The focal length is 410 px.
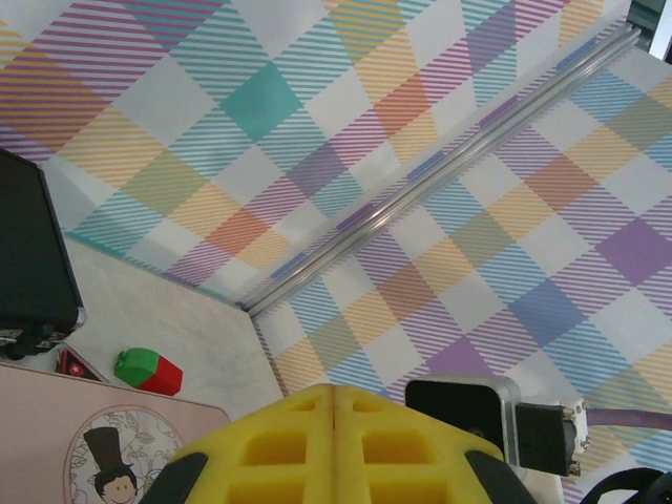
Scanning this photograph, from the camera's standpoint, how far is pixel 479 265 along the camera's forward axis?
30.19 inches

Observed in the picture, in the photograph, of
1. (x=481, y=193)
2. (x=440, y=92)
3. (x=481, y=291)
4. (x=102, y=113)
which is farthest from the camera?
(x=481, y=193)

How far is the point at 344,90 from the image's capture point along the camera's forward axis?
59.7 cm

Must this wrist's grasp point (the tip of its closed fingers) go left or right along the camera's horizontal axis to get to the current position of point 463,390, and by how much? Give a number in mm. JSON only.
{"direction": "right", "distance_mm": 53}

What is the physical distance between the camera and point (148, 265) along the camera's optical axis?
66.6 centimetres

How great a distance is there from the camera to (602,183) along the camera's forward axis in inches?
28.69

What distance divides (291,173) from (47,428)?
497mm

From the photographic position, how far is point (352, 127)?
659mm

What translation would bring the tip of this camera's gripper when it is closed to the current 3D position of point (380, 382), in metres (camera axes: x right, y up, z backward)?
(0.093, -0.205, -0.670)

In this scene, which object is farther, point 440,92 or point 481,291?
point 481,291

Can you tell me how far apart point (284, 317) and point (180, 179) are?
41.2 centimetres

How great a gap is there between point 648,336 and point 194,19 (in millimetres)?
762

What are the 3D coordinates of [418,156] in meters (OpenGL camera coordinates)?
(0.171, 0.187, -0.799)

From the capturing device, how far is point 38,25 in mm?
374

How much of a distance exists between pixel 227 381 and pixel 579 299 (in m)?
0.59

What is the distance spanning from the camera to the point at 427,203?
2.787ft

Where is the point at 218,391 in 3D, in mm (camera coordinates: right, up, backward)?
(-161, -200, -595)

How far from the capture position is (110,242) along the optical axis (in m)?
0.59

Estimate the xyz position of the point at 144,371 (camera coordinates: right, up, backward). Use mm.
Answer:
(-204, -130, -451)

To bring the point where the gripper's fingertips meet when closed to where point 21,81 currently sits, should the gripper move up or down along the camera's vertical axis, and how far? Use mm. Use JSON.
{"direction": "up", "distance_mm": 203}

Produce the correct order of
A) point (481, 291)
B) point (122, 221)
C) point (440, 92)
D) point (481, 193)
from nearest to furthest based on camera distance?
1. point (122, 221)
2. point (440, 92)
3. point (481, 291)
4. point (481, 193)

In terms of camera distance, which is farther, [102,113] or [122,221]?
[122,221]

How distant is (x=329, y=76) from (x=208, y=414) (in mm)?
449

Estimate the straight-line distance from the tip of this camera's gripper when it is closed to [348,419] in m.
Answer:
0.02

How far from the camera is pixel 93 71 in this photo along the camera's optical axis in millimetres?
424

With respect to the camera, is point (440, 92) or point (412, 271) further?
point (412, 271)

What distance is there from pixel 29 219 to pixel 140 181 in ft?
0.59
